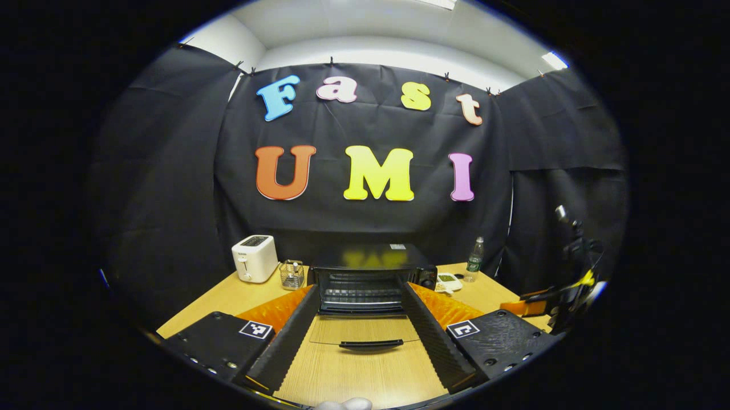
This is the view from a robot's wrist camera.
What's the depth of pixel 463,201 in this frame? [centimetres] 82.0 cm.
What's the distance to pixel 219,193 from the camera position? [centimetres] 69.9 cm.
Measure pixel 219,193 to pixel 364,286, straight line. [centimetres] 82.9 cm.
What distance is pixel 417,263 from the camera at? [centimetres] 41.8 cm.
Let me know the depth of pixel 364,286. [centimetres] 53.1 cm.
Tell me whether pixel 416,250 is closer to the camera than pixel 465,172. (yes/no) Yes.
